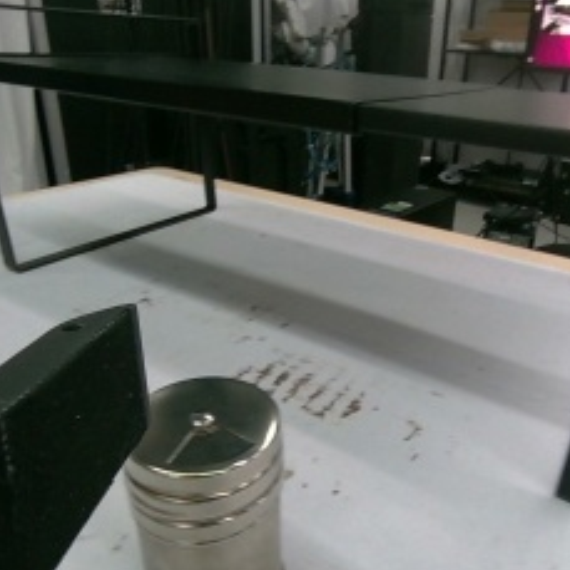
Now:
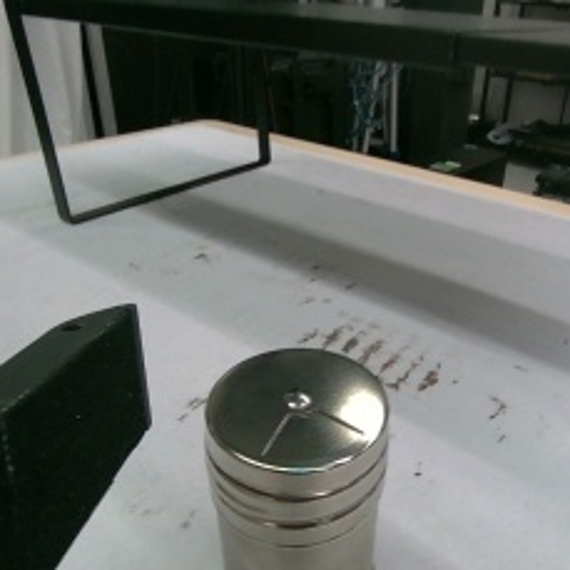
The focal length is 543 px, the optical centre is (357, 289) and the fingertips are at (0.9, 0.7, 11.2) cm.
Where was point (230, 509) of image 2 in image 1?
[145, 516]
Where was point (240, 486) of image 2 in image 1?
[151, 493]
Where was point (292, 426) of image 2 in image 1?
[196, 440]
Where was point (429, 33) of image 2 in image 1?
[332, 103]
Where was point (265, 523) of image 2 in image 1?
[173, 524]
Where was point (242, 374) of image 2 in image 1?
[156, 400]
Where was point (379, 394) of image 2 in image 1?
[272, 410]
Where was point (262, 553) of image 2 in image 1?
[173, 553]
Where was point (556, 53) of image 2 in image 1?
[433, 121]
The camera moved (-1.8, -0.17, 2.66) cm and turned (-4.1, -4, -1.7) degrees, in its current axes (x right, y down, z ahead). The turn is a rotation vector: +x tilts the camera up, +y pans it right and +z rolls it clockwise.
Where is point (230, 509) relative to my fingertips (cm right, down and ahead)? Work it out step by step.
Same point in image 1: (145, 516)
Lens distortion: small
Corrected for the turn = (145, 516) rotated by (4.1, 4, 1.7) degrees = (187, 461)
Shift in y = 461 - 509 = -48 px
Pixels from centre = 461 - 289 = 172 px
Depth = (focal length * move down - pixels from centre * move ahead) / shift = (543 * (-0.17) - 172 * 2.66) / (-48) = (-92.31 - 457.52) / (-48) = -549.83 / (-48) = 11.5 cm
Right of the camera = (x - centre x) * depth / focal length = (230 - 357) * 11.5 / 543 = -2.7 cm
Down from the camera = (y - centre y) * depth / focal length = (509 - 289) * 11.5 / 543 = 4.7 cm
From the fingertips = (right, down, depth) - fingertips = (-2.7, 4.7, 11.5) - (0.9, 0.7, 11.2) = (-3.6, 4.0, 0.3) cm
Between the fingers? no
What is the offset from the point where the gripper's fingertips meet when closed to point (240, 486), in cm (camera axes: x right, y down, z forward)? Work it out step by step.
Same point in image 1: (151, 493)
Lens distortion: small
Corrected for the turn = (151, 493) rotated by (4.1, 4, 1.7) degrees = (192, 440)
Shift in x = 192 - 240 = -48 px
Pixels from centre = 192 - 357 = -165 px
Depth = (focal length * move right - pixels from centre * move ahead) / shift = (543 * (-1.8) - (-165) * 2.66) / (-48) = (-977.4 - (-438.9)) / (-48) = -538.5 / (-48) = 11.2 cm
Right of the camera = (x - centre x) * depth / focal length = (240 - 357) * 11.2 / 543 = -2.4 cm
Down from the camera = (y - centre y) * depth / focal length = (486 - 289) * 11.2 / 543 = 4.1 cm
From the fingertips = (right, down, depth) - fingertips = (-2.4, 4.1, 11.2) - (0.9, 0.7, 11.2) = (-3.3, 3.4, 0.0) cm
Between the fingers? no
